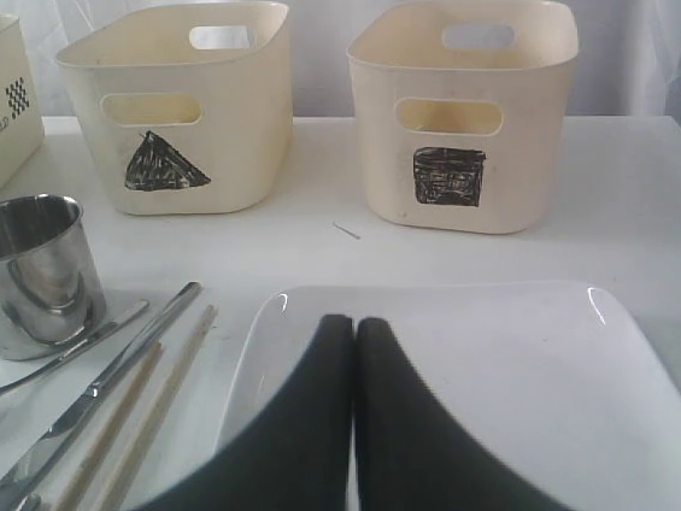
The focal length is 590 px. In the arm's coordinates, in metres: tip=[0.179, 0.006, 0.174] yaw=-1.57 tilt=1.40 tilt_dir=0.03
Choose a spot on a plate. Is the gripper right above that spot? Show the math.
Plate: pixel (512, 391)
Where the gripper would land: below the image
Error right in the image ~ 0.079 m
Error up in the image ~ 0.163 m
Image right, in the arm's axes = (cos(yaw), sin(yaw)) = (cos(-1.57), sin(-1.57)) = (0.001, -1.000)
Image up, in the arm's axes = (-sin(yaw), cos(yaw)) = (1.000, 0.001)
Move = error right * image right + error up * image up = 0.079 * (0.001, -1.000) + 0.163 * (1.000, 0.001) = (0.163, -0.079) m
Goal = tip + move = (0.179, 0.006) + (0.163, -0.079) = (0.342, -0.073) m
Distance to move = sqrt(0.163**2 + (-0.079)**2) = 0.181 m
Lined up (within 0.02 m)? 0.181 >= 0.02, so no
